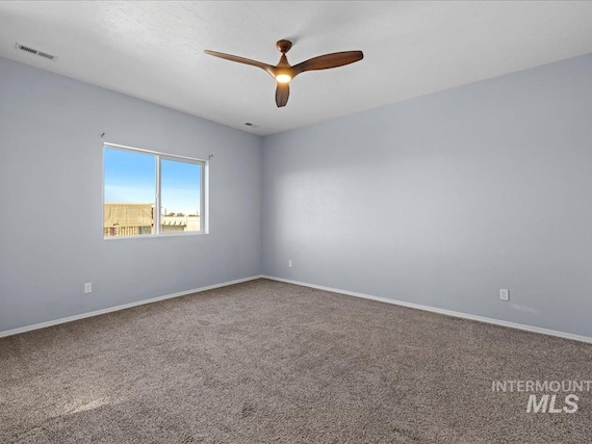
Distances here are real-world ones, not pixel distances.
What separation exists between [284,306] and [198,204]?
2.23m

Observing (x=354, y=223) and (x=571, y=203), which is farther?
(x=354, y=223)

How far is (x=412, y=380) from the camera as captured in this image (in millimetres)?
2148

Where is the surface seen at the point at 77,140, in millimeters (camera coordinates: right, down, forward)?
(-2513, -932, 3311)

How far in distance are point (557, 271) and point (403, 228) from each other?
1.59 metres

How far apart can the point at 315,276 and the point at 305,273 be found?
0.22 meters

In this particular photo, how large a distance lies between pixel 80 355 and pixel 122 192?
215 cm

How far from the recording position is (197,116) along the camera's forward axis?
459 centimetres

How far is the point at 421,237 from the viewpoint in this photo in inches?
153

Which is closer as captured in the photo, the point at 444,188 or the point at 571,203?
the point at 571,203

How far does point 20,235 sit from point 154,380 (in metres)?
2.21

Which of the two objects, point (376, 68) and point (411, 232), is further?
point (411, 232)

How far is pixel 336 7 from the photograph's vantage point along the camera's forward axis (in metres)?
2.19

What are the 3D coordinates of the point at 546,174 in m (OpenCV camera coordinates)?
(2.54, -0.49, 3.07)

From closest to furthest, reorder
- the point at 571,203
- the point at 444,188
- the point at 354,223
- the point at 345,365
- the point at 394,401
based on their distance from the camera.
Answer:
the point at 394,401 < the point at 345,365 < the point at 571,203 < the point at 444,188 < the point at 354,223

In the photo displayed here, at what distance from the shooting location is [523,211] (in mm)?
3187

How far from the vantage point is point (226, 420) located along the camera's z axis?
1691 mm

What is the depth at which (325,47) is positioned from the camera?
8.85ft

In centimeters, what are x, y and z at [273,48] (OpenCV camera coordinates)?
(-21, -160, 271)

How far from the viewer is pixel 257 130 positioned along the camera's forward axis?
5.34 m

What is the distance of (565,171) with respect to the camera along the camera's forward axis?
2986 millimetres

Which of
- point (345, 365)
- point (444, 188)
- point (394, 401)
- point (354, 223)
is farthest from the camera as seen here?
point (354, 223)

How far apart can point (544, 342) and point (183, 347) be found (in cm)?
334
